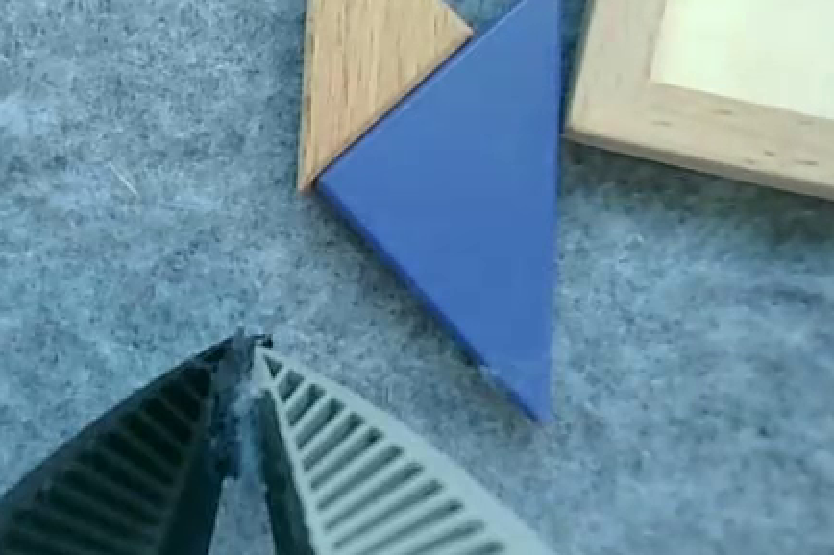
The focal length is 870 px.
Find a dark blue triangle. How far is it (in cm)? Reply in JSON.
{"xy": [446, 187], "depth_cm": 12.4}
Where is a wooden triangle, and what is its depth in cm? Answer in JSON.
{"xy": [379, 29], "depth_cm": 12.7}
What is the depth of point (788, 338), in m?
0.126
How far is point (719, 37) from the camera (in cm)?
12.7
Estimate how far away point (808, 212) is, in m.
0.128
